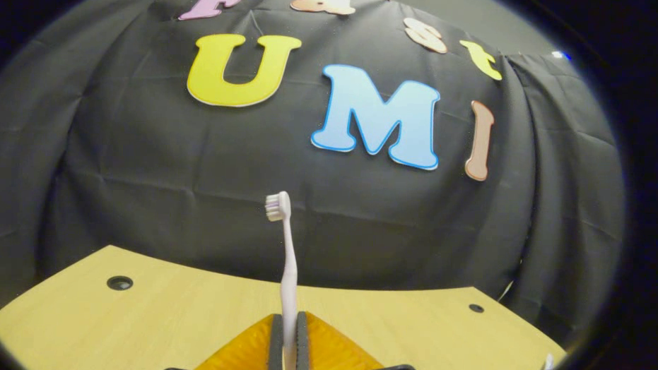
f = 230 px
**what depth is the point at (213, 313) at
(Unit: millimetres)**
Around 277 mm

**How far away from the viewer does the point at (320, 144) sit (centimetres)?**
Around 52.8 cm

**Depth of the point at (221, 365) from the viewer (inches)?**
Around 2.0 in

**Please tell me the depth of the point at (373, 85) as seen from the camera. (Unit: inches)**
Around 22.3 in

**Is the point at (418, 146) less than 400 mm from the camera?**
No

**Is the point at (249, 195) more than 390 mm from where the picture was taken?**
Yes

